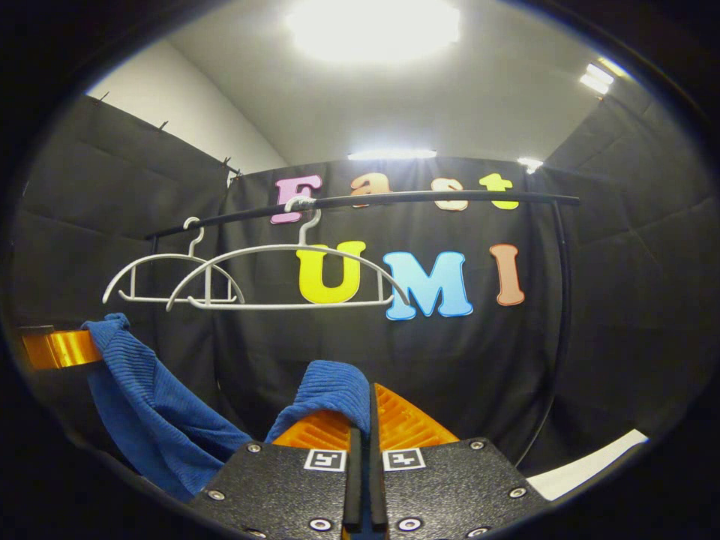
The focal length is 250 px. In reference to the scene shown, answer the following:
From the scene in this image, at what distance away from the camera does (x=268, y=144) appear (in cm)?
212.7

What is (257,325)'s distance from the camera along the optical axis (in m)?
0.865

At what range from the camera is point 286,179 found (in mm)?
1249

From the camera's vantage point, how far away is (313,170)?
1247 mm

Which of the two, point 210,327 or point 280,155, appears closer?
point 210,327

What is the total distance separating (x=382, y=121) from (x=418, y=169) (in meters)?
1.299

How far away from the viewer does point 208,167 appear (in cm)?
112.1

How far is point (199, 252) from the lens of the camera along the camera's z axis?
105.6 cm

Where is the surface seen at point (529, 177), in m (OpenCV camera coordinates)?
(0.962, -0.610, 1.029)

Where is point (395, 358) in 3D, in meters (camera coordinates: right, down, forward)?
(0.128, 0.360, 0.808)

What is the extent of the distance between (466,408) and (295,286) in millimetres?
934

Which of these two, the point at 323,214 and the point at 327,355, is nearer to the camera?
the point at 327,355

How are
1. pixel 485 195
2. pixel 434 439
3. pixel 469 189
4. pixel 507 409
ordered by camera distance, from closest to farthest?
pixel 434 439 < pixel 485 195 < pixel 507 409 < pixel 469 189

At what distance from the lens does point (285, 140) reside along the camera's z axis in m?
2.147

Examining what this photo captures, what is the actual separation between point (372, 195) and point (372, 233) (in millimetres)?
717

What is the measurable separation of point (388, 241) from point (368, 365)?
0.583 meters

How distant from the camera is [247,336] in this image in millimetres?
860

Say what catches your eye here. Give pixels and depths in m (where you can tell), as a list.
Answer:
- blue cloth [145, 405]
- black rail [363, 199]: 0.354 m
